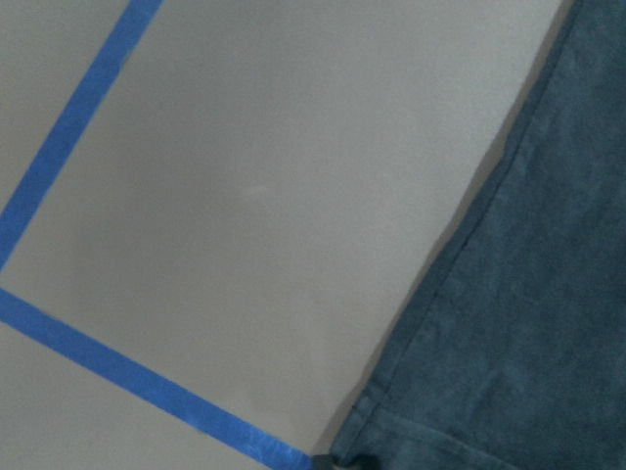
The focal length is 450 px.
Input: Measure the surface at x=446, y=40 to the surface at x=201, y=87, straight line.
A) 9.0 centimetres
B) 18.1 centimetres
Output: A
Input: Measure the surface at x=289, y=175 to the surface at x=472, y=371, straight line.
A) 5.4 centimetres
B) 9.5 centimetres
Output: B
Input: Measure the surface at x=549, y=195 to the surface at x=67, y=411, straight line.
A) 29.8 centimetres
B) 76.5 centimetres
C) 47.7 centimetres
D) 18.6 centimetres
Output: D
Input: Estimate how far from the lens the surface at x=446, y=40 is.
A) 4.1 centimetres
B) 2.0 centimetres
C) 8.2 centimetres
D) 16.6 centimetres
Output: D
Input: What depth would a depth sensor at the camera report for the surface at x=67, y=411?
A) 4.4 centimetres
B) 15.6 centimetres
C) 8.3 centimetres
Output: B
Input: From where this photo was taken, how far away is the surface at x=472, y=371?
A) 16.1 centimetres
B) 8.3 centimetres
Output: A
